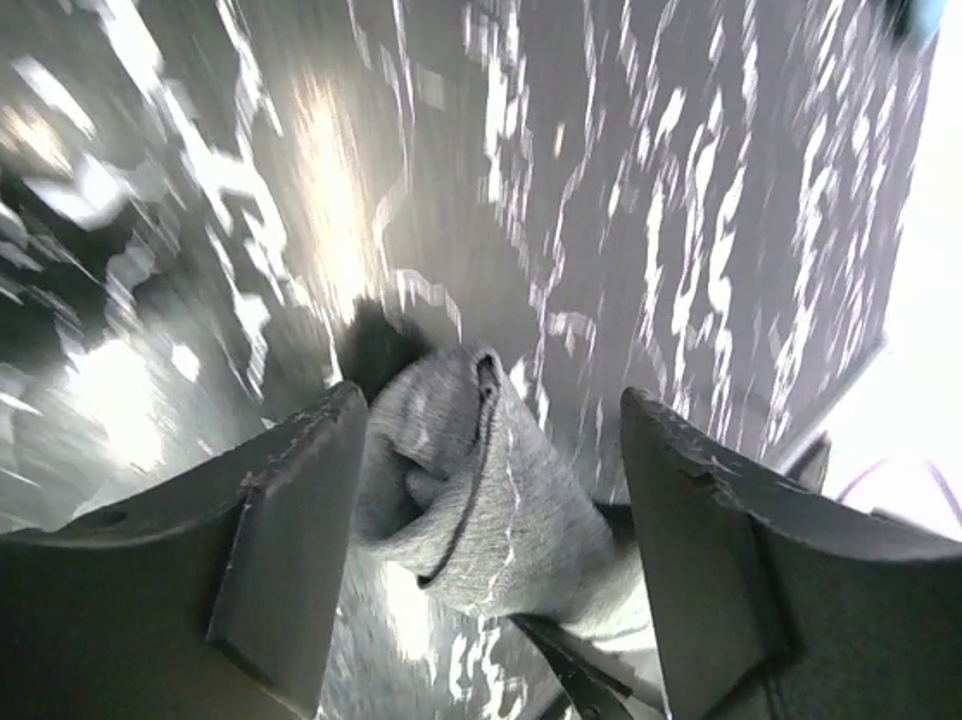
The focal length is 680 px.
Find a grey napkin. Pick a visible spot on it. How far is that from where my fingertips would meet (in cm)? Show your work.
Where the fingertips would meet: pixel (496, 399), depth ≈ 14.9 cm
Grey napkin: pixel (470, 503), depth ≈ 21.3 cm
Ahead = object depth − fingertip depth = 21.3 − 14.9 = 6.4 cm
Right of the fingertips ≈ -0.9 cm
Down from the fingertips ≈ 4.1 cm
Straight-line distance = √(ahead² + right² + down²) = √(6.4² + (-0.9)² + 4.1²) = 7.7 cm
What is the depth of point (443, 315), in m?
0.237
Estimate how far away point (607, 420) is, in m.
0.340
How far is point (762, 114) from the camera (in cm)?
38.2
